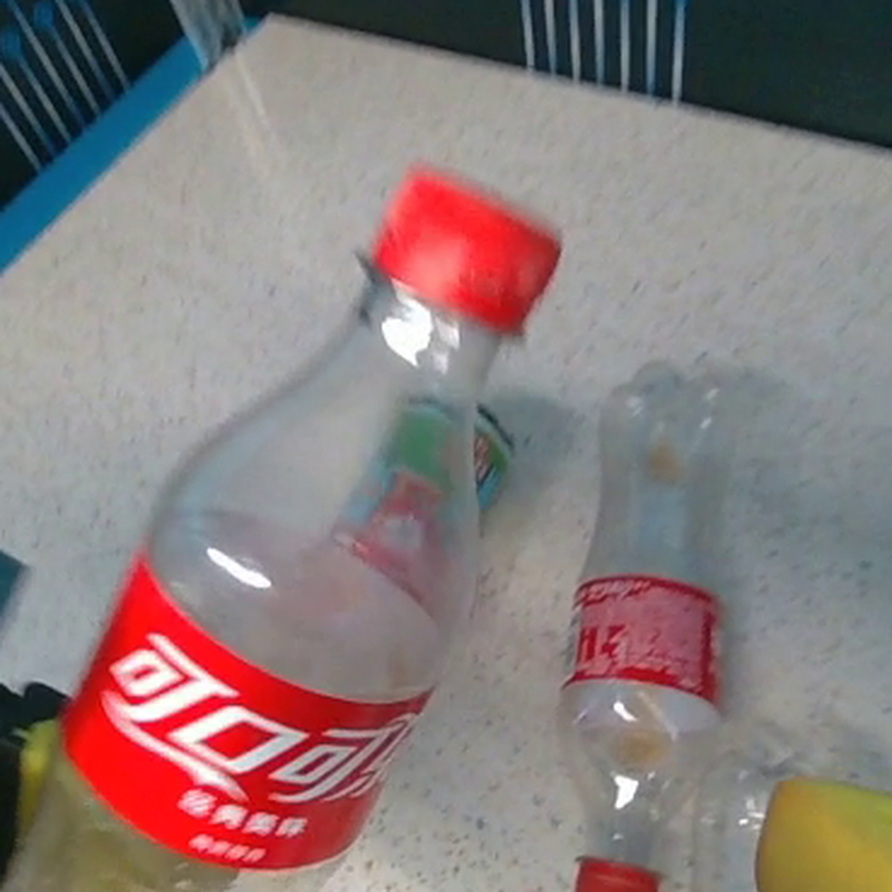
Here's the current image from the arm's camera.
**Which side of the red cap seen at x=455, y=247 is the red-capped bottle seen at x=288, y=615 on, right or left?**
left

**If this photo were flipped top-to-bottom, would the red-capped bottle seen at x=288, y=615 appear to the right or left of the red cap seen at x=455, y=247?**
left

